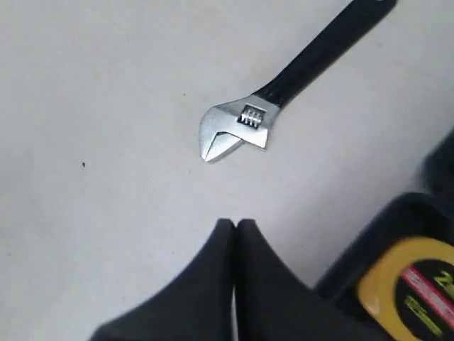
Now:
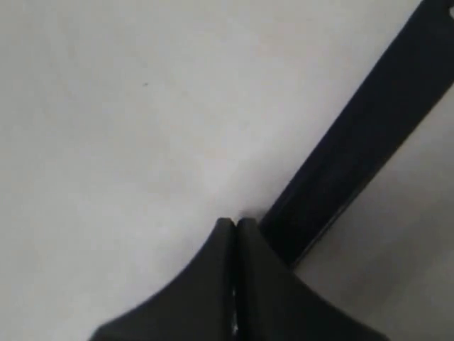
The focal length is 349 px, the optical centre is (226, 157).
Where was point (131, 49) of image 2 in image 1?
[167, 84]
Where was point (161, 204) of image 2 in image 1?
[184, 161]
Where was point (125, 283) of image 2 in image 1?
[166, 203]
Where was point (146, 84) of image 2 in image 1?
[175, 101]
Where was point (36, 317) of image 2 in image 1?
[113, 228]
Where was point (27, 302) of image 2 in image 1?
[107, 221]
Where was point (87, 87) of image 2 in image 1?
[143, 104]
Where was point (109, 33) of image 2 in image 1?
[155, 76]
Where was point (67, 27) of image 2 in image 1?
[131, 73]
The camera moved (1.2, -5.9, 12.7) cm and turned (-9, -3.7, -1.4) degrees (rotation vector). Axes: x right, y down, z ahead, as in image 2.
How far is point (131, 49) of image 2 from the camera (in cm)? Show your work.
Same point in image 1: (167, 84)
Lens distortion: small
Without the rotation = (167, 84) rotated by (9, 3.7, 1.4) degrees = (190, 24)
Parallax in x = 190 - 131 = 59 px
Pixels from centre = 190 - 226 = -36 px
Depth = (focal length * move right - pixels from centre * move ahead) / parallax = (349 * 1.2 - (-36) * 12.7) / 59 = (418.8 - (-457.2)) / 59 = 876 / 59 = 14.8 cm
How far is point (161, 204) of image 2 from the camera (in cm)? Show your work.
Same point in image 1: (184, 161)
Lens distortion: small
Without the rotation = (184, 161) rotated by (9, 3.7, 1.4) degrees = (207, 105)
Parallax in y = 105 - 204 = -99 px
Pixels from centre = 105 - 157 = -52 px
Depth = (focal length * move down - pixels from centre * move ahead) / parallax = (349 * (-5.9) - (-52) * 12.7) / (-99) = (-2059.1 - (-660.4)) / (-99) = -1398.7 / (-99) = 14.1 cm
